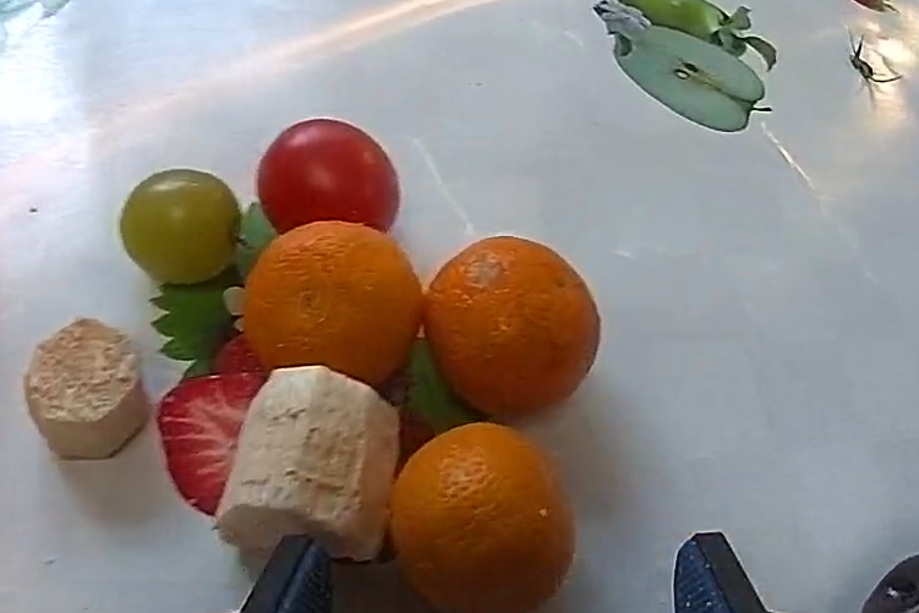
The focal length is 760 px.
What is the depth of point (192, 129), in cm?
18.8
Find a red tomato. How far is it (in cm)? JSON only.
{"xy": [324, 168], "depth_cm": 15.5}
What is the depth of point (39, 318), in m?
0.150
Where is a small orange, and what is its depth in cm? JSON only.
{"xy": [480, 515], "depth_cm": 11.9}
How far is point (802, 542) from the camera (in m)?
0.162
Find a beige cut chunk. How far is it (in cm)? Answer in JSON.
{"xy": [86, 388], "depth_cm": 12.7}
